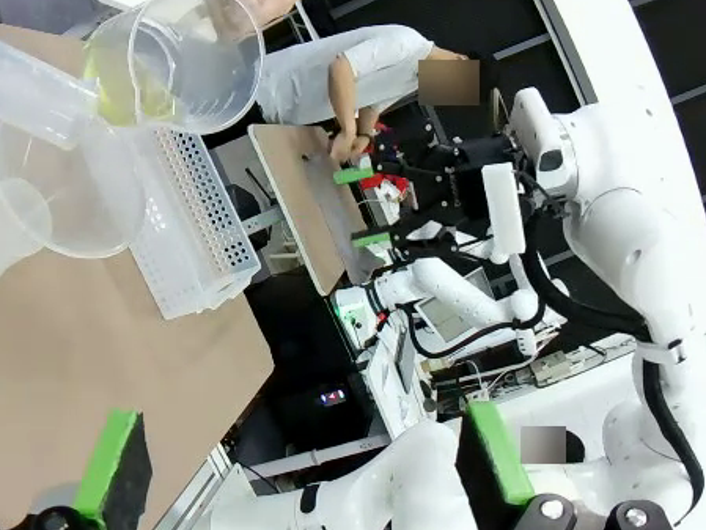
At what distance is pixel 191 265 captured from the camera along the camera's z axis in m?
0.80

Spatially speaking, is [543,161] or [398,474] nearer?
[543,161]

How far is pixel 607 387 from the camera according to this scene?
161.90 inches

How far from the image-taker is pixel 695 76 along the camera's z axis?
13.979 feet

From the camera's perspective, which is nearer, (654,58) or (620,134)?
(620,134)

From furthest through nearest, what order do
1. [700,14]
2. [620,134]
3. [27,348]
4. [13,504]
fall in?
[700,14] → [620,134] → [27,348] → [13,504]

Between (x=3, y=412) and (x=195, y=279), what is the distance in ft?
1.30

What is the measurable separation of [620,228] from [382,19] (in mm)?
4477

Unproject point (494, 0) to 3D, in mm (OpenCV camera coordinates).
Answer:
(1222, -2207, 4348)

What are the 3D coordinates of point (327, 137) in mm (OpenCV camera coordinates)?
(-116, -609, 2679)

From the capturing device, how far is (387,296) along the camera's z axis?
186.6 centimetres

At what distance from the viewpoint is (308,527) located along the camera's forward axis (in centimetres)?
75.0

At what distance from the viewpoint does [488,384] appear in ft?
14.94

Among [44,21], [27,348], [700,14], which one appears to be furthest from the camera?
[700,14]

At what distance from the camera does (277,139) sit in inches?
75.65

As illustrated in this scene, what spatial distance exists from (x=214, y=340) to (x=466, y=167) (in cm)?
45.2

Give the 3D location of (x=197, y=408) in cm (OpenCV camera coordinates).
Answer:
(-19.4, 18.1, 68.2)

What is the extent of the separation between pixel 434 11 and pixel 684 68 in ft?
7.55

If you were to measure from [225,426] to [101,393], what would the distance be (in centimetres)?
23.7

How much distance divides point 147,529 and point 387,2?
15.402ft

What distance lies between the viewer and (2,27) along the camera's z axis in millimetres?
546

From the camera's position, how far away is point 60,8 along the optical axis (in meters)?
2.35

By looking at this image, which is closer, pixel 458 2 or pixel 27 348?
pixel 27 348
